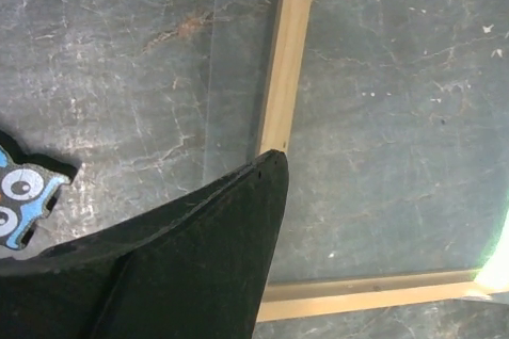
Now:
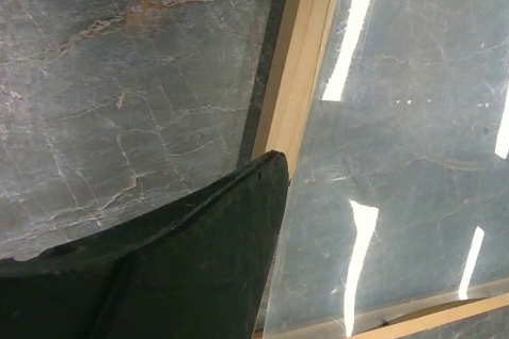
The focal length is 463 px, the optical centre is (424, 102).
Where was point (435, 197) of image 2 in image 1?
[409, 178]
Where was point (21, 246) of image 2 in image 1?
[113, 182]
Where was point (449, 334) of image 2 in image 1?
[448, 323]
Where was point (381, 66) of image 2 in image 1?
[347, 66]
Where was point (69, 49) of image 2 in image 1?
[147, 50]
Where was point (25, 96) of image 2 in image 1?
[122, 78]
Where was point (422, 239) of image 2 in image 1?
[403, 216]
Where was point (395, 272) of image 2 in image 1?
[383, 245]
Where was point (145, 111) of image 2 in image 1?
[189, 92]
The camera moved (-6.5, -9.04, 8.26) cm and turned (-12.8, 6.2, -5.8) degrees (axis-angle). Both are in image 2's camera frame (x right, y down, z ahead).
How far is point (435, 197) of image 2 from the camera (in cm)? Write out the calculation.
Match in image 1: (409, 178)
Lens distortion: small
Without the rotation = (409, 178) rotated by (12.8, -6.2, 5.8) degrees = (356, 70)
Shift in y = 70 − 197 = -127 px
Pixels from centre = 70 − 102 = -32 px
Depth = (focal length × move down − pixels from centre × move ahead) / shift = (463 × (-9.04) − (-32) × 8.26) / (-127) = (-4185.52 − (-264.32)) / (-127) = -3921.2 / (-127) = 30.9 cm
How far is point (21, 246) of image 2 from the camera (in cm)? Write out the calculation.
Match in image 1: (113, 182)
Lens distortion: too large to triangulate
Estimated depth ≈ 18.0 cm
